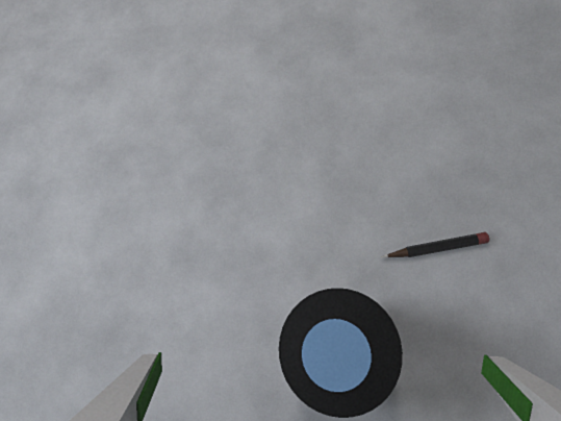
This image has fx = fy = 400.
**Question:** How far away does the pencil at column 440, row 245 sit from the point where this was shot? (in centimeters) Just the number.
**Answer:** 32.3

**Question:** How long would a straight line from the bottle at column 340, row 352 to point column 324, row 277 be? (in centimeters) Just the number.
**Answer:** 16.5

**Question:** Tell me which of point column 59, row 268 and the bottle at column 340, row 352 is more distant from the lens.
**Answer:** point column 59, row 268

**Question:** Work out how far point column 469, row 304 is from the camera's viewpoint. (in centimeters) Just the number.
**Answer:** 31.5

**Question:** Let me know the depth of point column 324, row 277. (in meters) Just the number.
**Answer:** 0.340

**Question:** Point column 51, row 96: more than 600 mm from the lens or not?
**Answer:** Nope

